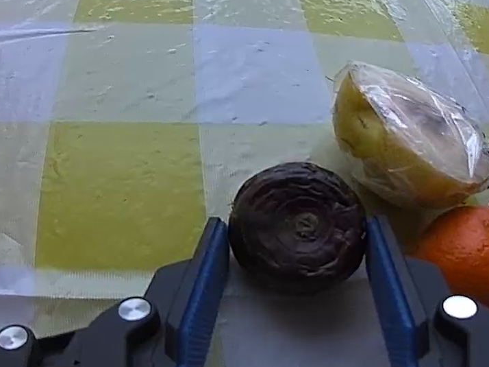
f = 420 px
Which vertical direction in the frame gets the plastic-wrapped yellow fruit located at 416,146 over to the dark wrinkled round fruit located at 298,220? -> down
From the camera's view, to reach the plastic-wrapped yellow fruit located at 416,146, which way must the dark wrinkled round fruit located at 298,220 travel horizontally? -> right
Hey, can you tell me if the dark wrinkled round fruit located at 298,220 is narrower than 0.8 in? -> no
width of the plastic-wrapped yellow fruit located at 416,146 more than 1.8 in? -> yes
